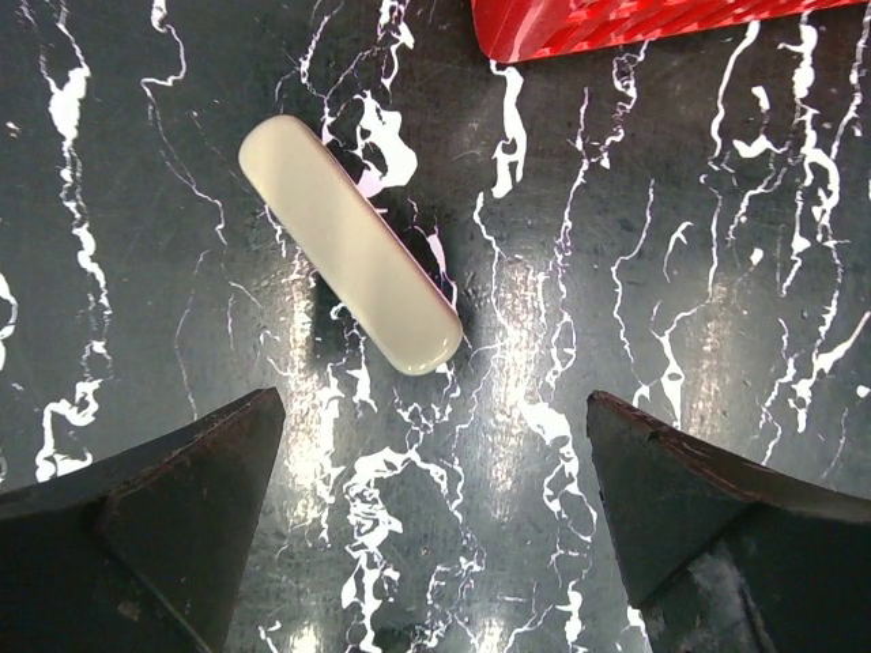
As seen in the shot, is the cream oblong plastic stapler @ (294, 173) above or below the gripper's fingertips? above
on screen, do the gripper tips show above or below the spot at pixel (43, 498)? above
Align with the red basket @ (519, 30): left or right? right
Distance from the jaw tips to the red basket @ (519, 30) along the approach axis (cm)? 10.3cm
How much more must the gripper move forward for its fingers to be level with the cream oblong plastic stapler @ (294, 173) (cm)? 7.6cm
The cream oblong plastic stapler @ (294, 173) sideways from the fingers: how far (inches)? 1.9in left
